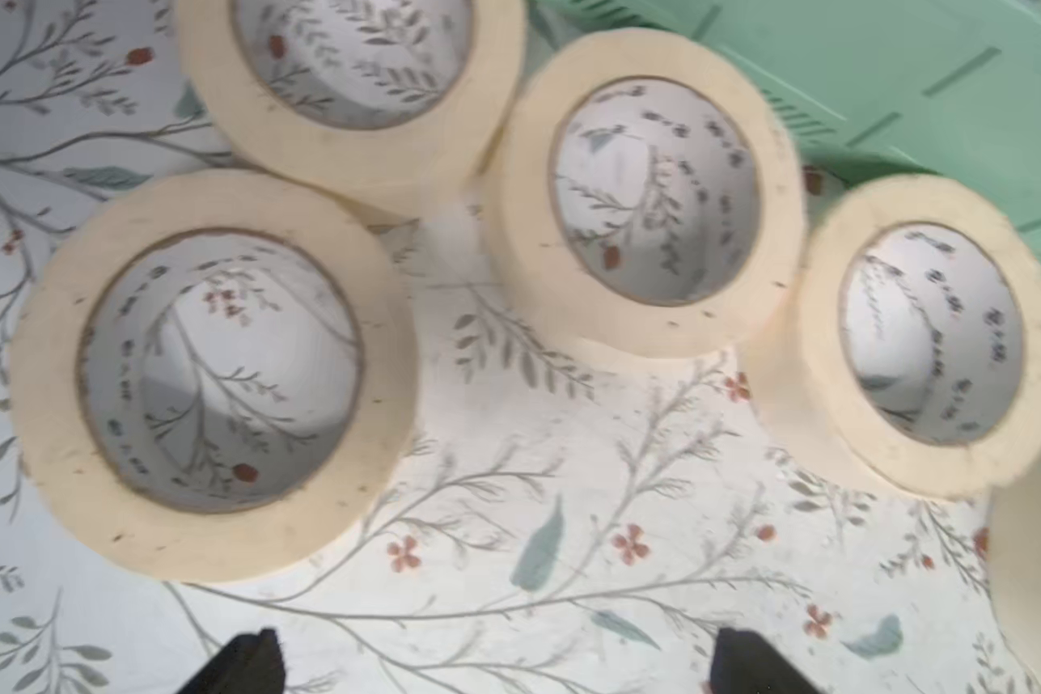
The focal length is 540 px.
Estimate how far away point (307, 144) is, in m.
0.18
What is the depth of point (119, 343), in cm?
17.5
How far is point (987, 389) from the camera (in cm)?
21.6
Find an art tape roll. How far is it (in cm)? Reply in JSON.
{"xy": [217, 363], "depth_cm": 19.6}
